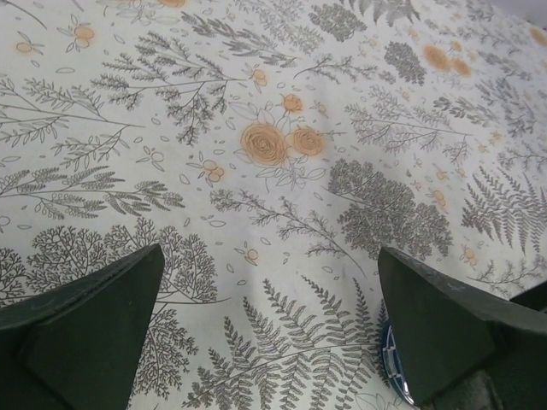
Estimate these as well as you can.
> How far back from the lens is the spot at (337, 116)? [centimetres] Round it.
34 cm
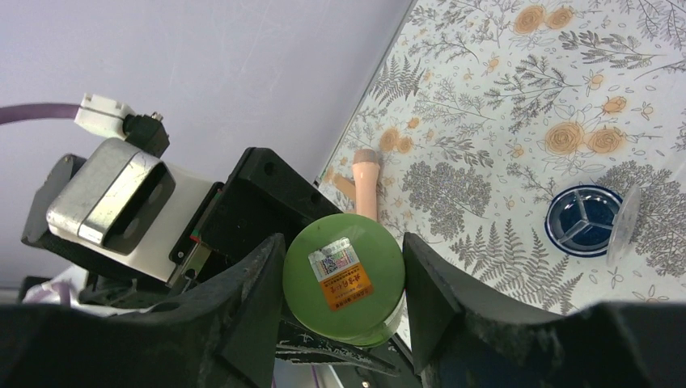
> How far back from the lens is the green cap at (344, 275)? [centimetres] Round it.
13 cm
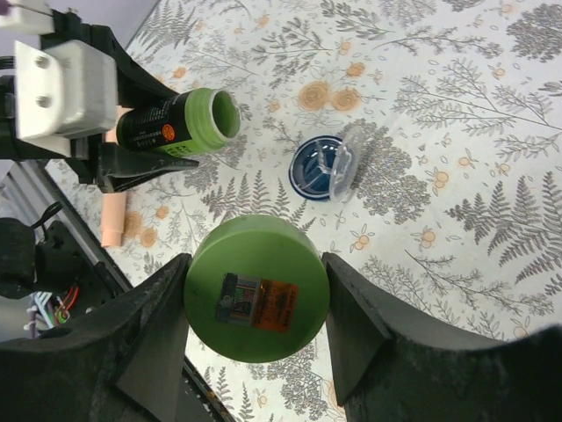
> How far back from the lens is the spot at (165, 400)? [centimetres] Round it.
10 cm
